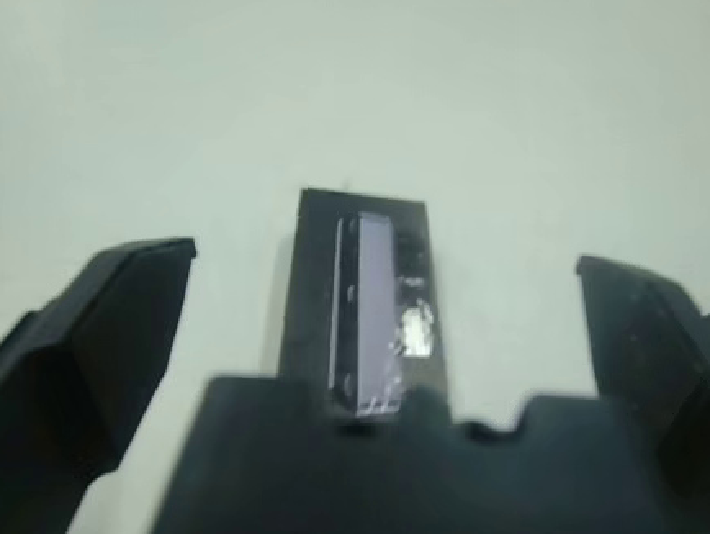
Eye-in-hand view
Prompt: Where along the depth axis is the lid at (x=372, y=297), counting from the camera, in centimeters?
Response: 16.2 centimeters

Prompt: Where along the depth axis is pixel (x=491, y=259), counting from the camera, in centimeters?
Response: 21.9 centimeters

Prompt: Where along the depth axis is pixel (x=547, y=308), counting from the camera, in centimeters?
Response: 20.2 centimeters

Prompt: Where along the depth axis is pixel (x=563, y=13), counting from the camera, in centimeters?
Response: 45.6 centimeters

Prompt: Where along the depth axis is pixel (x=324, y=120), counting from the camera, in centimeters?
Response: 27.8 centimeters

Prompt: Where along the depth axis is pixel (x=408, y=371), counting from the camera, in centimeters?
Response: 14.5 centimeters

